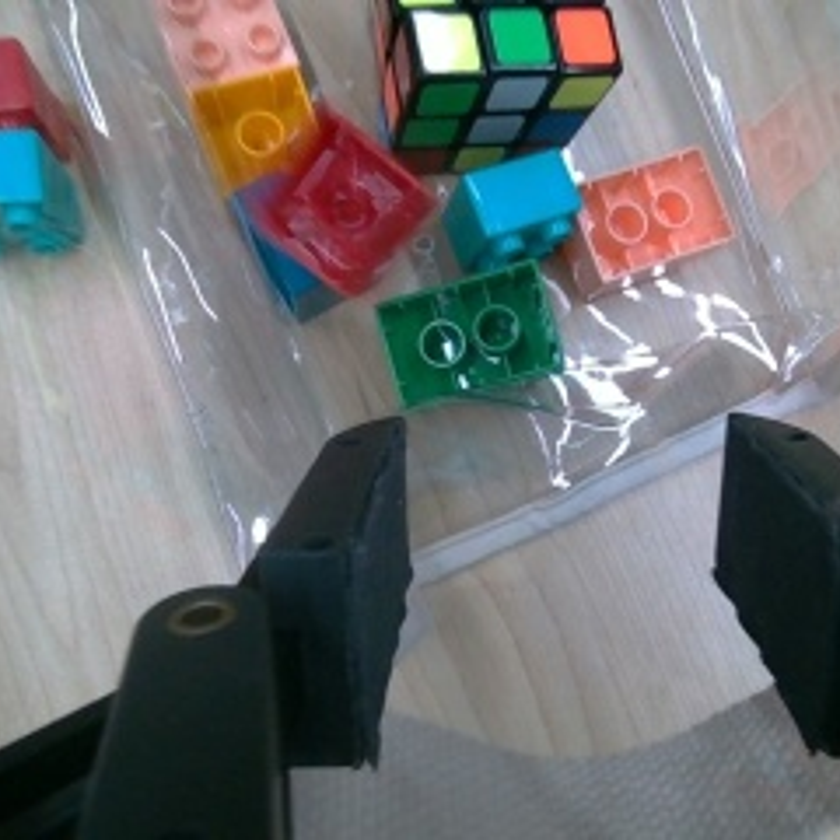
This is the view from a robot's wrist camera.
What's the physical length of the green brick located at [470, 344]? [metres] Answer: ~0.046 m.
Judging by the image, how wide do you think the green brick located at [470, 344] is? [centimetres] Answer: ~3.2 cm.
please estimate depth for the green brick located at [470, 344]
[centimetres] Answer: ~21.6 cm.
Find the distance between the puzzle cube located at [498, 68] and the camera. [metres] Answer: ~0.186 m.
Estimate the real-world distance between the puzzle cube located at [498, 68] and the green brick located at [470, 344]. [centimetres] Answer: ~7.2 cm.
